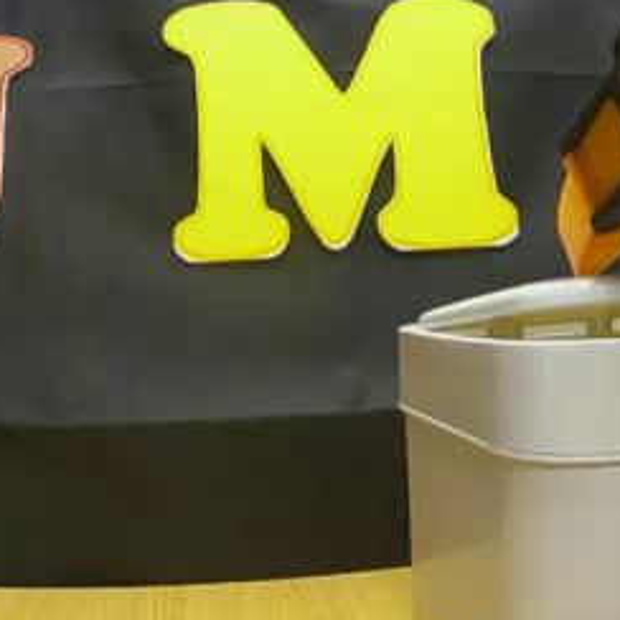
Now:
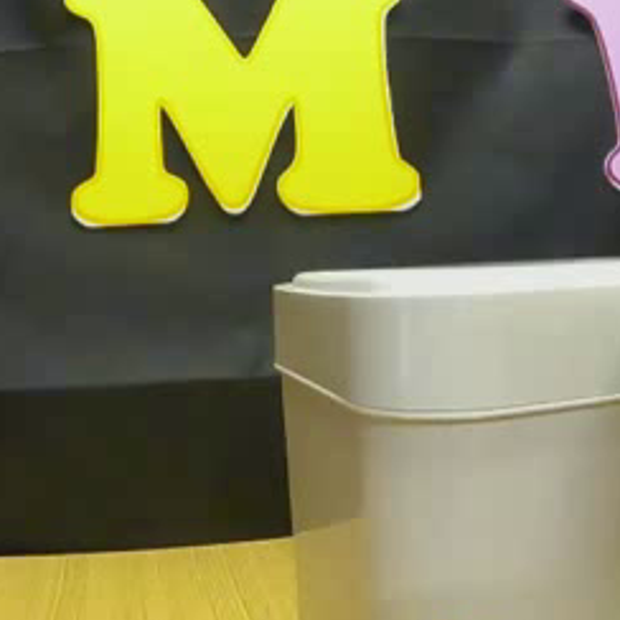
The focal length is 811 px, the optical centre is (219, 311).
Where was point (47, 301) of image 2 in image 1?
[150, 335]
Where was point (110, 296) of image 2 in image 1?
[213, 331]
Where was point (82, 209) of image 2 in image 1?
[184, 244]
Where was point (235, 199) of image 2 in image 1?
[335, 235]
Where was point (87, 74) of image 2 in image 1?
[188, 109]
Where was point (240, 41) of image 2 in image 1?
[338, 76]
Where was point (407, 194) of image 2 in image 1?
[506, 229]
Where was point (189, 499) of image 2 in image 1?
[301, 532]
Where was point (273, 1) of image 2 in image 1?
[369, 35]
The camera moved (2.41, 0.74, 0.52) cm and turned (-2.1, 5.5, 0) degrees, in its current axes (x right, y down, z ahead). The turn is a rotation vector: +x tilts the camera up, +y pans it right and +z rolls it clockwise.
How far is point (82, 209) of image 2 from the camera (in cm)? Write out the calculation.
Match in image 1: (184, 244)
Lens distortion: too large to triangulate
Depth by eye ≈ 72.7 cm
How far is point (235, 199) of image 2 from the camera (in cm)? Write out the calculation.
Match in image 1: (335, 235)
Lens distortion: too large to triangulate
Depth by eye ≈ 74.9 cm
